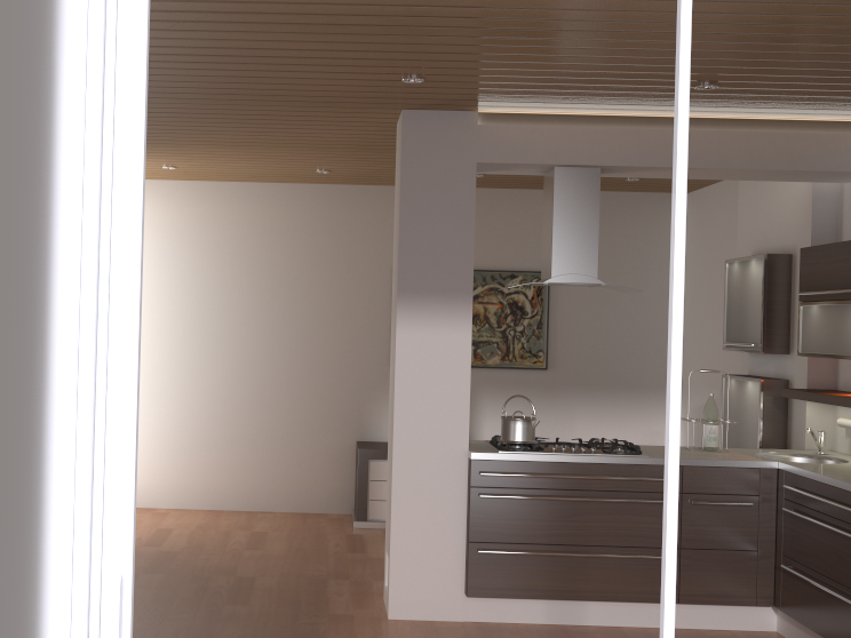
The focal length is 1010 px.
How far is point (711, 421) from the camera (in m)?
5.603
